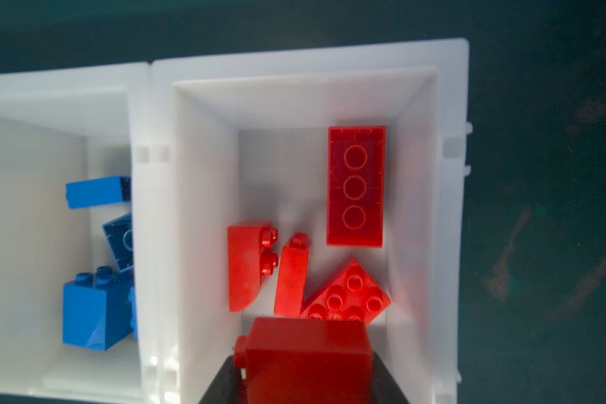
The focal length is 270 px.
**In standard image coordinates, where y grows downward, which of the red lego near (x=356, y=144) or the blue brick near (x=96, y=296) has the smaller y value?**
the red lego

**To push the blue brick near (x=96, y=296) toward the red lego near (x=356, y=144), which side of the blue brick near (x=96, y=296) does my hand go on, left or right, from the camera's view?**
left

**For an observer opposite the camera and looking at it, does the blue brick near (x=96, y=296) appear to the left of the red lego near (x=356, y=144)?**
no

